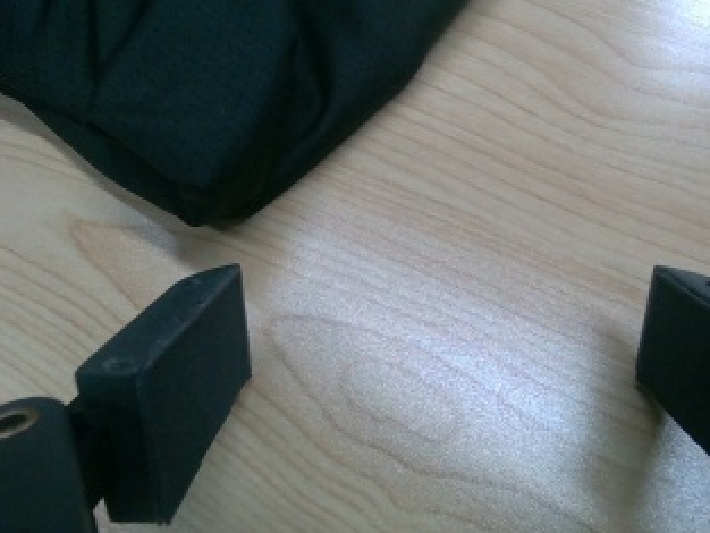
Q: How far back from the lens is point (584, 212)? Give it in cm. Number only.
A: 11.7
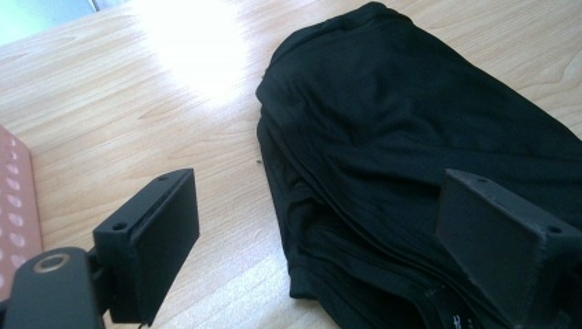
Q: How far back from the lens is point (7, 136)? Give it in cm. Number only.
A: 21.3
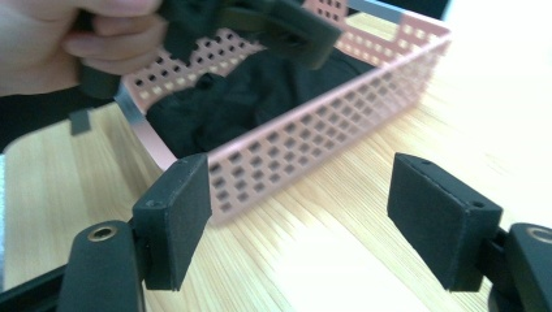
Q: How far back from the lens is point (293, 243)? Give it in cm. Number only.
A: 21.3
